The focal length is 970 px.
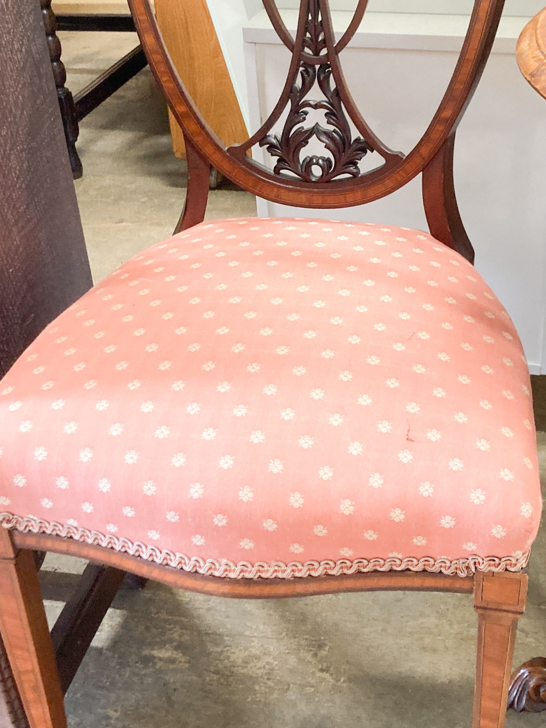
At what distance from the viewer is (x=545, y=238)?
1.54 meters

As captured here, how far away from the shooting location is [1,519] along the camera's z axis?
917mm

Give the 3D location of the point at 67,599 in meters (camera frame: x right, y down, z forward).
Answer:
(-0.26, 0.30, 1.30)

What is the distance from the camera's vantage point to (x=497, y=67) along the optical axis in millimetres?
1420

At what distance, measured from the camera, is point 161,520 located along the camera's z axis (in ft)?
2.75

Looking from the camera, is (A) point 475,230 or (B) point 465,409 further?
(A) point 475,230

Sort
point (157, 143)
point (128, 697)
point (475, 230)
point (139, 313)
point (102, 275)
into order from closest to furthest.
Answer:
1. point (139, 313)
2. point (128, 697)
3. point (475, 230)
4. point (102, 275)
5. point (157, 143)

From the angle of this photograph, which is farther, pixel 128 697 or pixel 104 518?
pixel 128 697

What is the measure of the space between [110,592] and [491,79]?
92cm

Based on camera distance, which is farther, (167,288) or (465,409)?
(167,288)

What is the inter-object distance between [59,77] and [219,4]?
20.4 inches

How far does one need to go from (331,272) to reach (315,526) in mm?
301

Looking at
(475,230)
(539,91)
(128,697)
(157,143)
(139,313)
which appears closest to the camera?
(539,91)

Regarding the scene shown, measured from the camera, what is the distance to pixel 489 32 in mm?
1001

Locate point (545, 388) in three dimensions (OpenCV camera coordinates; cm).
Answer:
(49, 4, 174)

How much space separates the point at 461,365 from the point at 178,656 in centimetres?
66

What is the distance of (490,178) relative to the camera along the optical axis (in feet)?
4.98

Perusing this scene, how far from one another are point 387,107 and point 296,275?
0.62 meters

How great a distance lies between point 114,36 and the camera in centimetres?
374

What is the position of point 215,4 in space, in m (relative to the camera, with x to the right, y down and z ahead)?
(-0.09, -0.58, 1.54)

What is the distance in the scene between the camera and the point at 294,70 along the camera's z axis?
3.58 feet

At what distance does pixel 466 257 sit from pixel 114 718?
71cm

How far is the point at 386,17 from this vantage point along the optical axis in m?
1.52
